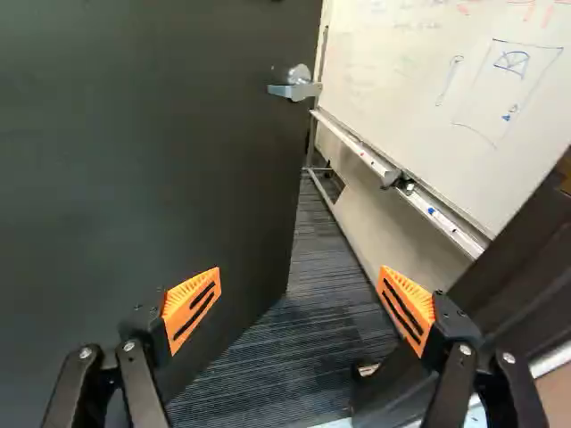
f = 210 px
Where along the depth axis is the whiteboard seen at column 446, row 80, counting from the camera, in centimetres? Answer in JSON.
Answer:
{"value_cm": 69.7}
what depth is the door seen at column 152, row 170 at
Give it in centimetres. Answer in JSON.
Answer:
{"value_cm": 39.6}
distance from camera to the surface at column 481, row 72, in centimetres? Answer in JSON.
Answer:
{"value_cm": 59.3}
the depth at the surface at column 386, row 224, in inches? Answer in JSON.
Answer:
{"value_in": 47.4}
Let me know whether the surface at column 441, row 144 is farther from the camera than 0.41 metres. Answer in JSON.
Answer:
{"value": true}
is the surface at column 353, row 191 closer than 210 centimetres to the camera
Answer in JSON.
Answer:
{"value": true}
